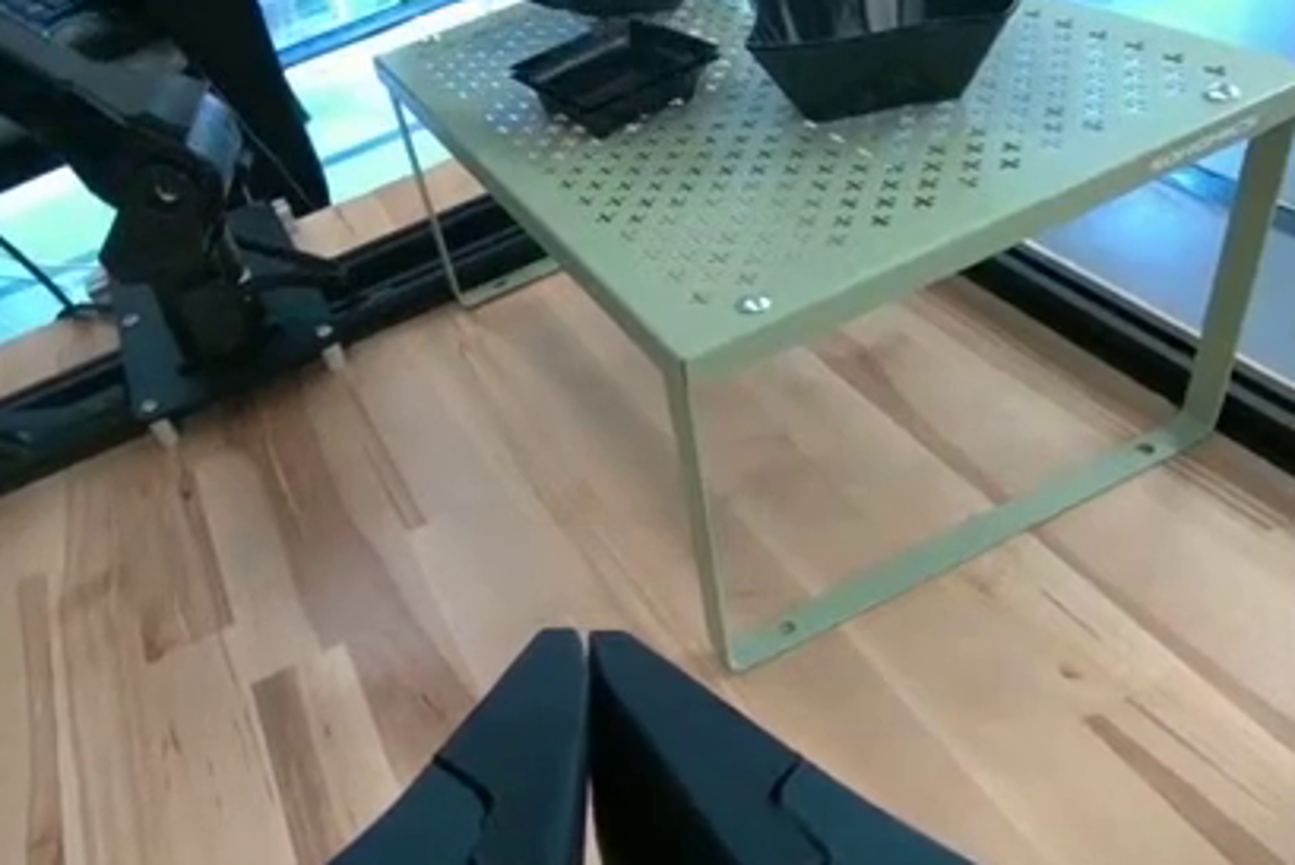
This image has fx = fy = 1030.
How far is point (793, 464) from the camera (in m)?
0.464
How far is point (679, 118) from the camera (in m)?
0.396
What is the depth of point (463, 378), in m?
0.567
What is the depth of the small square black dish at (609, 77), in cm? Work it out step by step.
Real size ~ 6.4 cm
Edge pixels: (545, 106), (692, 39)
Size in the image = sqrt((692 - 545)**2 + (106 - 39)**2) = 162 px
Depth = focal length * real size / size in the image = 1030 * 6.4 / 162 = 40.7 cm
